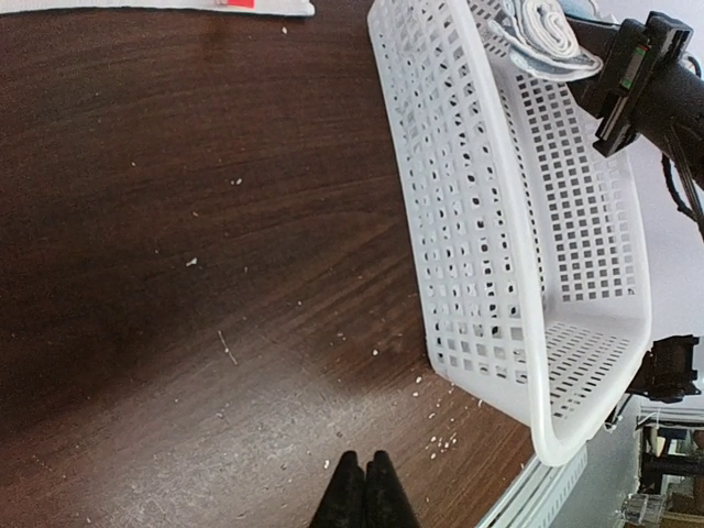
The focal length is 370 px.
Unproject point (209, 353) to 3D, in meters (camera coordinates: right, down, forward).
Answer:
(-0.072, 0.038, 0.162)

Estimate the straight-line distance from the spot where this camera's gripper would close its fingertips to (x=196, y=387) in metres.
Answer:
0.101

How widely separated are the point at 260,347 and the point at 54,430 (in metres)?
0.111

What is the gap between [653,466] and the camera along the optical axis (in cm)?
66.0

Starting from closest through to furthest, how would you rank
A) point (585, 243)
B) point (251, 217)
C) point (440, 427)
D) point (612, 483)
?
point (251, 217), point (440, 427), point (585, 243), point (612, 483)

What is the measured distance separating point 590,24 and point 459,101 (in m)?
0.129

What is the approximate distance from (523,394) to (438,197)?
0.114 metres

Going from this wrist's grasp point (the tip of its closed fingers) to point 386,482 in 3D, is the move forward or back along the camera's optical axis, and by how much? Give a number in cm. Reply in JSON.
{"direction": "back", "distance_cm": 1.9}

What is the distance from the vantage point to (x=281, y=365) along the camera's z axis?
0.600 ft

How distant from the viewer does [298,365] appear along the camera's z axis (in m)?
0.189

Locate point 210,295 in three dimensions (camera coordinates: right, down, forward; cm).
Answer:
(-7.2, 1.0, 16.6)

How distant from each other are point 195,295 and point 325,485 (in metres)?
0.128

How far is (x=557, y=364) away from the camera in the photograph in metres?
0.245

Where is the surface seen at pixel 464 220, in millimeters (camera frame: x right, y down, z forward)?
(52, -27, 179)

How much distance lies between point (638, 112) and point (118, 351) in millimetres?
308

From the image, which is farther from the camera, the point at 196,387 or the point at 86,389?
the point at 196,387

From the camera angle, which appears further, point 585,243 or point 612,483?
point 612,483

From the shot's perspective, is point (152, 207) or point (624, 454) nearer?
point (152, 207)

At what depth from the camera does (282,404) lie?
0.181 m

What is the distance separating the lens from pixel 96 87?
134 mm

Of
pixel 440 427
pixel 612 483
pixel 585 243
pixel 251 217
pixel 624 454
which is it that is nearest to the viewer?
pixel 251 217

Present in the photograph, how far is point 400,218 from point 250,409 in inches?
5.91

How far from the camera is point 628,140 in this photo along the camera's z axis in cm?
20.6

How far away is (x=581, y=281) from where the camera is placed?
0.324 meters

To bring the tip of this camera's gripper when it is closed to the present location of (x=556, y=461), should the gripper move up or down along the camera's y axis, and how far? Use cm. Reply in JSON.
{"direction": "down", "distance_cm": 3.5}

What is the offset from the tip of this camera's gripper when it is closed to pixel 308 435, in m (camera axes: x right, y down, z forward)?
(-0.030, 0.034, 0.094)

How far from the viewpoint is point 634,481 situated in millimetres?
611
